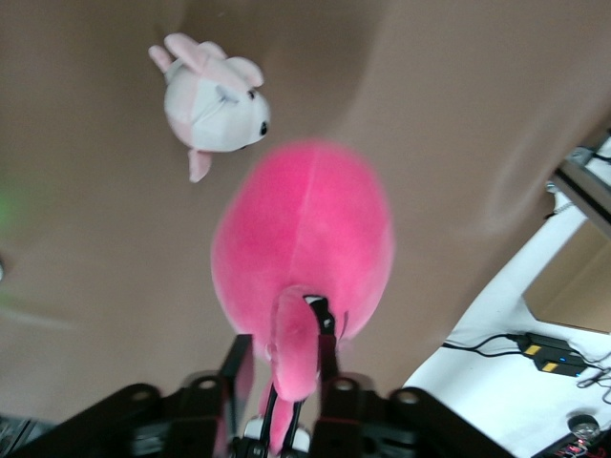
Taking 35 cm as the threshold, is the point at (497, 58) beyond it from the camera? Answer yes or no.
yes
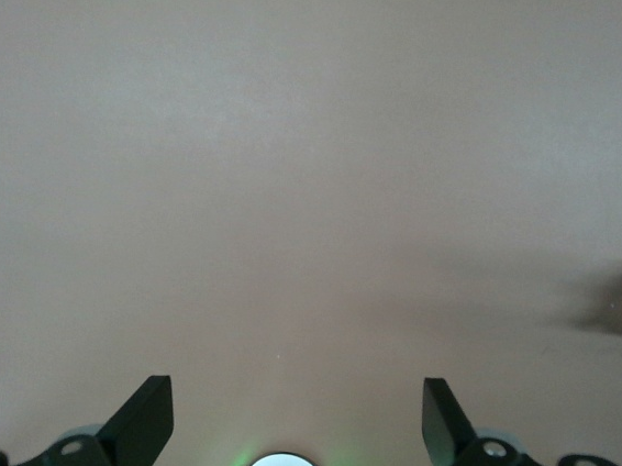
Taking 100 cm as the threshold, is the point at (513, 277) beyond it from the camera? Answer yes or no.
no
